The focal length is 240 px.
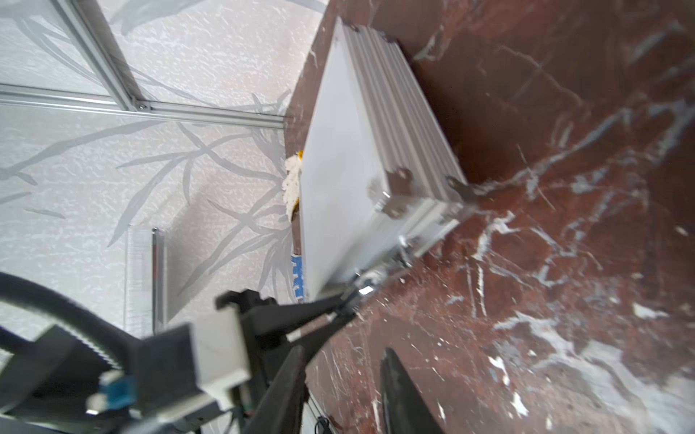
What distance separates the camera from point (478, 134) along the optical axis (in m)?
0.178

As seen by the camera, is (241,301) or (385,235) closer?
(385,235)

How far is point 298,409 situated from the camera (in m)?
0.080

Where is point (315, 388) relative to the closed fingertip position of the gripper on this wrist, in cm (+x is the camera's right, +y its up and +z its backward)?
(-5.7, -32.8, -48.7)

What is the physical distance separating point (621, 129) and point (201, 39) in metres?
0.629

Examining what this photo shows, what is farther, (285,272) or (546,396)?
(285,272)

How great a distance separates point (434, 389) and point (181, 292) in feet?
2.185

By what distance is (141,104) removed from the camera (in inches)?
24.99

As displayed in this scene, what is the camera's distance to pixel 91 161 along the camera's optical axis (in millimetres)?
607

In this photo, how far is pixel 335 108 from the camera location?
0.210 m

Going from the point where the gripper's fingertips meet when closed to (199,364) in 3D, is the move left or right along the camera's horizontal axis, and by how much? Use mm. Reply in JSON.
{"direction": "left", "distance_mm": 66}

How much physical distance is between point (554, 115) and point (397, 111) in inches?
3.45

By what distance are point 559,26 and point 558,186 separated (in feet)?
0.266

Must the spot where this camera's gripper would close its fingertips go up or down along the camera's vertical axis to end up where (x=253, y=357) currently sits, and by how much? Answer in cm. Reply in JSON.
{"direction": "down", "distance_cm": 4.5}

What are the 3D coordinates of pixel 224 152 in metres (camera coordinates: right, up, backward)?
(-0.345, 0.185, -0.737)

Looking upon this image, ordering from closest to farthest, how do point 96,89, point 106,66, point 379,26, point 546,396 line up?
point 546,396 < point 379,26 < point 106,66 < point 96,89

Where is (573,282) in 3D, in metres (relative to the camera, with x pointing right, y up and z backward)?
(0.129, -0.033, -0.134)

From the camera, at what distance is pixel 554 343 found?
14.3 centimetres

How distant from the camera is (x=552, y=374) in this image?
144 mm

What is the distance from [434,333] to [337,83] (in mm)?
227

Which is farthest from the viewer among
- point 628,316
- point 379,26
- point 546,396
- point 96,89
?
point 96,89

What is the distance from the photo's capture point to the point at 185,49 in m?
0.507

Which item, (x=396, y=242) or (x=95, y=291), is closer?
(x=396, y=242)

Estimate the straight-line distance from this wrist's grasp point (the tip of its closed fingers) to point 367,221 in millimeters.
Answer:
70

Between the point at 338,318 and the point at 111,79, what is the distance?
67.4 centimetres

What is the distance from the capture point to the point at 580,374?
5.24 inches

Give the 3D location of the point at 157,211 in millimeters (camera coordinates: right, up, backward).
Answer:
(-486, 18, -652)
